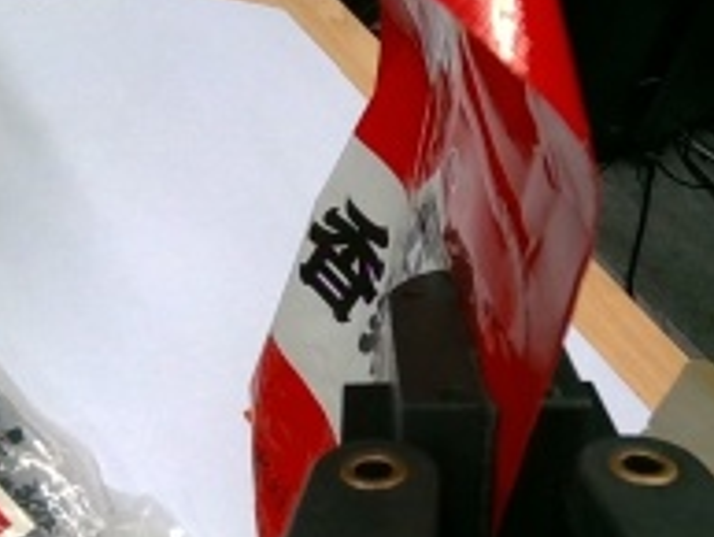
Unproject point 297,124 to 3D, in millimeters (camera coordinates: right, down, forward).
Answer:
(-40, -100, 564)

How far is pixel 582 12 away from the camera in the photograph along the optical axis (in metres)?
1.66

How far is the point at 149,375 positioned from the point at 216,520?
84 mm

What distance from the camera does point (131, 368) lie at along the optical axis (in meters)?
0.40

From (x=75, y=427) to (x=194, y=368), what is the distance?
6.3 centimetres

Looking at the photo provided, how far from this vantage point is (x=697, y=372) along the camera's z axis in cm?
24.1

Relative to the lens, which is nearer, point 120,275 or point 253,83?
point 120,275

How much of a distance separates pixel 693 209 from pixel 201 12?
145.0 cm

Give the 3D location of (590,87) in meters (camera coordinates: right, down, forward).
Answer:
(0.508, -0.394, 1.735)

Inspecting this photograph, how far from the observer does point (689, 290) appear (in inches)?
62.75

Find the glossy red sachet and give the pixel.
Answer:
[475,116]

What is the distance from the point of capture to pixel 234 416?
391 mm

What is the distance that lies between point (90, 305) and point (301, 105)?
0.23 metres

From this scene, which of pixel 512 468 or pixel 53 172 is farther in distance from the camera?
pixel 53 172

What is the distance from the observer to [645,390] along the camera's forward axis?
1.538 ft

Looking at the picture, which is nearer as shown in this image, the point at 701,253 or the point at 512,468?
the point at 512,468

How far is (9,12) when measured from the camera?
584 millimetres

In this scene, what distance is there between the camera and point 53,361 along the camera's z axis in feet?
1.29
